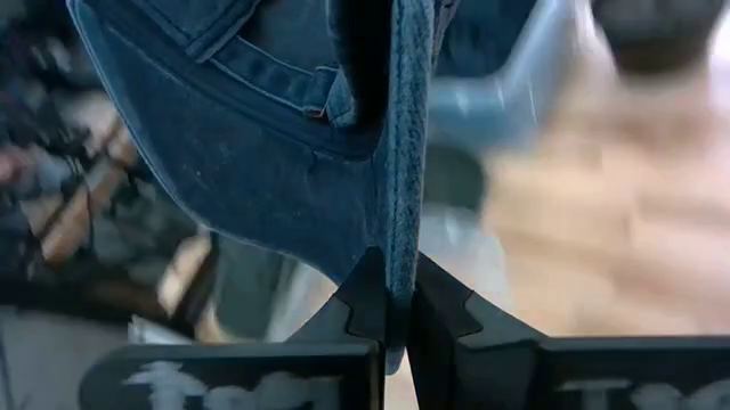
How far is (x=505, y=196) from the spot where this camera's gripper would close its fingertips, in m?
0.381

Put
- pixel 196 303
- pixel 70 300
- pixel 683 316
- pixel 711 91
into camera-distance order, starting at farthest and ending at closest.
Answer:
pixel 196 303 → pixel 70 300 → pixel 711 91 → pixel 683 316

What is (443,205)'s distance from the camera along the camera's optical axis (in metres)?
0.484

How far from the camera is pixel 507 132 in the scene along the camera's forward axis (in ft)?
1.520

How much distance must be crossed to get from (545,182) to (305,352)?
45.5 cm

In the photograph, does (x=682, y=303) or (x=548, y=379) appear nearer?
(x=548, y=379)

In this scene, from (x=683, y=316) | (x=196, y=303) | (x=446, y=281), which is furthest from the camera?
(x=196, y=303)

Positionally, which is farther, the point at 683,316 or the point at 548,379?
the point at 683,316

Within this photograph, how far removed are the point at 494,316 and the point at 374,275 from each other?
0.028m

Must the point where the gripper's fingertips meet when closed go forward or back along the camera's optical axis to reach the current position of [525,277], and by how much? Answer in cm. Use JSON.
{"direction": "forward", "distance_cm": 29.0}

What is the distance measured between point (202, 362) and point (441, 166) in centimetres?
48.4

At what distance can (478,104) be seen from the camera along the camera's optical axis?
413 millimetres

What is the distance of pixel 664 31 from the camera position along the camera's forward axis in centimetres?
36.1

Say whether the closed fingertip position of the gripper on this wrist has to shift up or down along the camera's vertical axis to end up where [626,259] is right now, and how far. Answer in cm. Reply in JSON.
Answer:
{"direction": "down", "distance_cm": 3.7}

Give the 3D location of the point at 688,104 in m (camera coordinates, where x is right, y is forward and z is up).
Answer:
(0.341, 0.383, 0.102)

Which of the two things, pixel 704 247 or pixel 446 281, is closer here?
pixel 446 281

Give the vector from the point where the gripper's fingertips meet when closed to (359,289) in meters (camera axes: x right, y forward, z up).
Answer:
(-0.011, -0.032, 0.000)

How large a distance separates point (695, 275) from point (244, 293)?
581 millimetres

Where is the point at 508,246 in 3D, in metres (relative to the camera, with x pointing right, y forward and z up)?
(0.166, 0.424, -0.051)

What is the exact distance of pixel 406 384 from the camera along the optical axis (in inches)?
16.47

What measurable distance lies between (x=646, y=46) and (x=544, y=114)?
11.8 centimetres

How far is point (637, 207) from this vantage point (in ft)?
1.208

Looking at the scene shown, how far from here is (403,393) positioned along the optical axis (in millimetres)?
415

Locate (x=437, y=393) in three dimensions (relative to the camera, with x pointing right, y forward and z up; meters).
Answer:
(0.015, 0.073, -0.038)

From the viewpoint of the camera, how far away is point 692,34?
1.208 ft

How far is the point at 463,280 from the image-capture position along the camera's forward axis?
1.427ft

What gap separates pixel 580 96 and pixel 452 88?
0.165 meters
